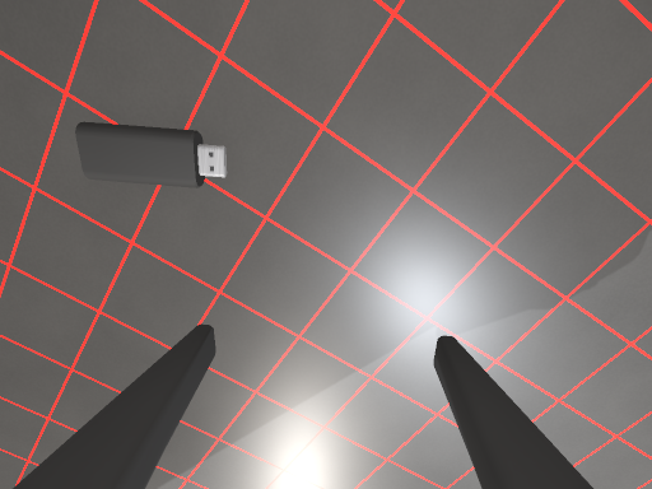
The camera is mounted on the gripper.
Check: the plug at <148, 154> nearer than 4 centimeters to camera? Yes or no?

No.

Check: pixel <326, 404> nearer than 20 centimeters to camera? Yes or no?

Yes.

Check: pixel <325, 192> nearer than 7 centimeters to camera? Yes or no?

No.

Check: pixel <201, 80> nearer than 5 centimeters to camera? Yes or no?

No.

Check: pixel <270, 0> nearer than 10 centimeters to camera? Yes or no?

Yes.

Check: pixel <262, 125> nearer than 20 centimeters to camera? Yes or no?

Yes.

